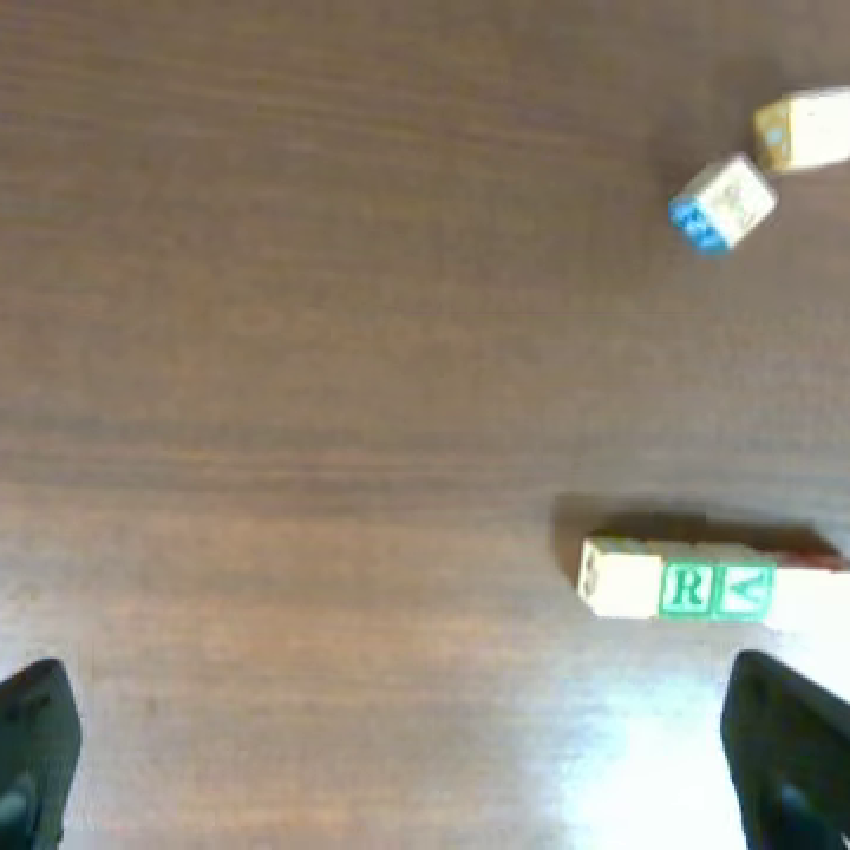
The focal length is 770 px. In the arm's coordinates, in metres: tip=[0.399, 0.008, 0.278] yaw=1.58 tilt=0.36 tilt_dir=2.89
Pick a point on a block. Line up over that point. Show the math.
Block: pixel (726, 201)
Spot straight below the gripper: (345, 431)
Error right in the image: about 0.174 m
Error up in the image: about 0.110 m
Image right, in the arm's axes = (cos(yaw), sin(yaw)) = (cos(1.58), sin(1.58)) = (-0.009, 1.000)
Image up, in the arm's axes = (-sin(yaw), cos(yaw)) = (-1.000, -0.009)
Move = error right * image right + error up * image up = 0.174 * (-0.009, 1.000) + 0.110 * (-1.000, -0.009) = (-0.112, 0.173) m
Target = tip + move = (0.399, 0.008) + (-0.112, 0.173) = (0.287, 0.181) m
Length of the move = sqrt((-0.112)^2 + 0.173^2) = 0.206 m
Lined up before moving (within 0.02 m)? 0.206 >= 0.02, so no
